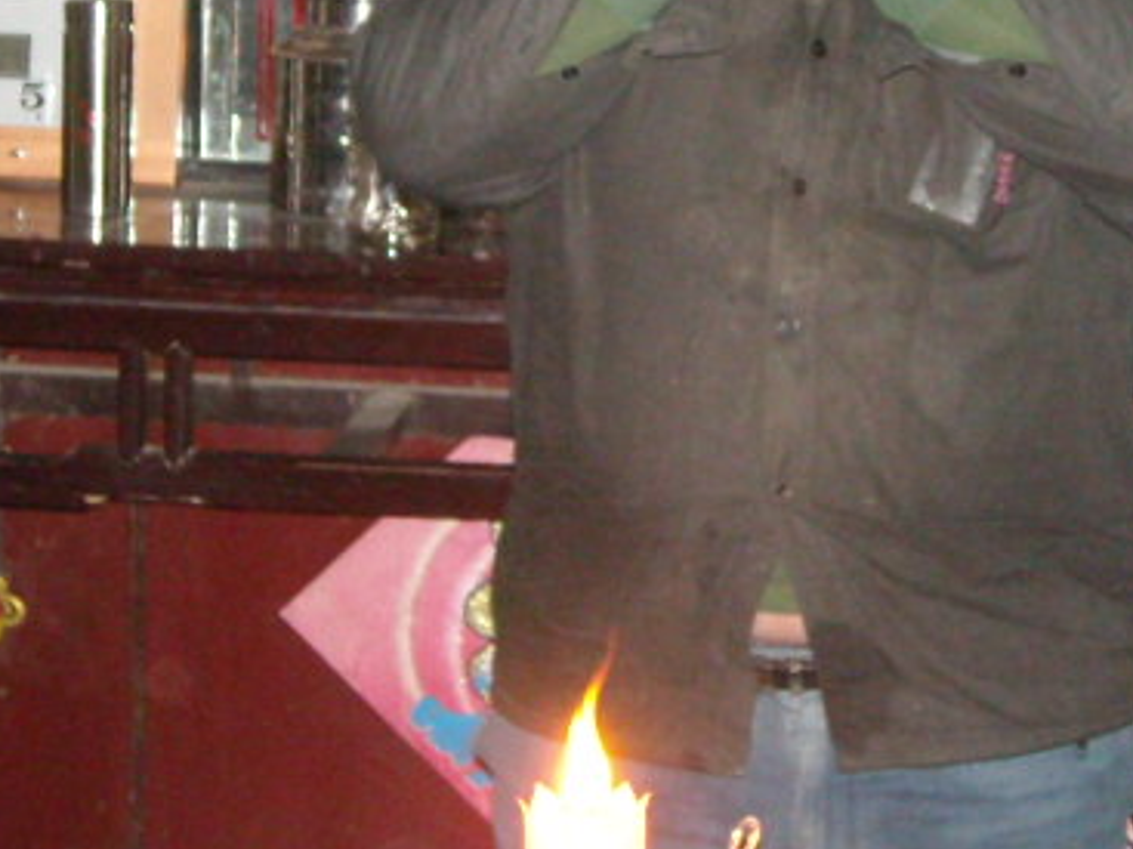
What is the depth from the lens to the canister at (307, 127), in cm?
289.7
